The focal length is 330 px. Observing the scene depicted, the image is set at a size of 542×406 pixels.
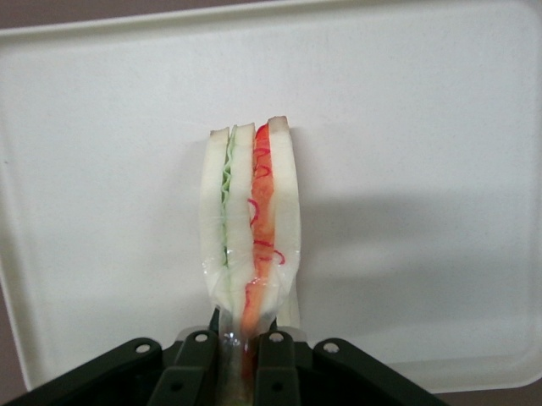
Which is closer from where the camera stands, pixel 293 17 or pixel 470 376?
pixel 293 17

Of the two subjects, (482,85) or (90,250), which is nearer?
(482,85)

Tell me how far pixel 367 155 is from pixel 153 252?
16.0 centimetres

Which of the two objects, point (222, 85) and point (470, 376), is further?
point (470, 376)

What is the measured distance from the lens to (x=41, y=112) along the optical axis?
0.703ft

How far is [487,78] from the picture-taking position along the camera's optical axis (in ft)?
0.68

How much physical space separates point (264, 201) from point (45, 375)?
0.772 feet

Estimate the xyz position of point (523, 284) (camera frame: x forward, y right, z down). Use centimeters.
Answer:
(22.7, 17.4, 5.4)

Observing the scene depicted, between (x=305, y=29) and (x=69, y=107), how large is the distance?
0.526 feet

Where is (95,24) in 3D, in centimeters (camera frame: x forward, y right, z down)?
(20.5, -11.2, -11.5)

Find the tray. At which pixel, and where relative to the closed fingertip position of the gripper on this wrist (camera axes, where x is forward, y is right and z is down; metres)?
(440, 127), offset (0.048, 0.121, -0.104)

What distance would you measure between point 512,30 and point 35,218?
0.33m

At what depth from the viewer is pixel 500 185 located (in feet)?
0.71

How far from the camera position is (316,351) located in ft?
0.36

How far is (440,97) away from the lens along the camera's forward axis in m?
0.21

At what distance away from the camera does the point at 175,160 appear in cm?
21.8

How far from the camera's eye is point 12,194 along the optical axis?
223mm

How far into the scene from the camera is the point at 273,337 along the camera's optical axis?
0.12 metres
